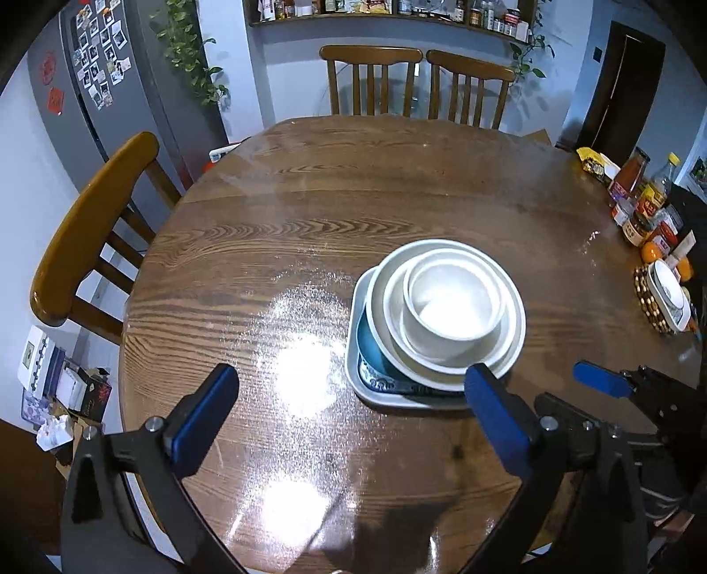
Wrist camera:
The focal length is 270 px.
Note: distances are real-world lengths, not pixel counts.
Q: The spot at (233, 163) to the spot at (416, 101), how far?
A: 106.6 cm.
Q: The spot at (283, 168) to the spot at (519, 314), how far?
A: 42.0 cm.
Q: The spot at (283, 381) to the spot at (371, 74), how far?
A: 120.0 cm.
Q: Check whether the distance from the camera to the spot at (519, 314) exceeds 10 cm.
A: Yes.
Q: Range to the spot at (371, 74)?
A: 88.7 cm.
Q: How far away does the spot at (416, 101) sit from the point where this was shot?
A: 107.8 cm.
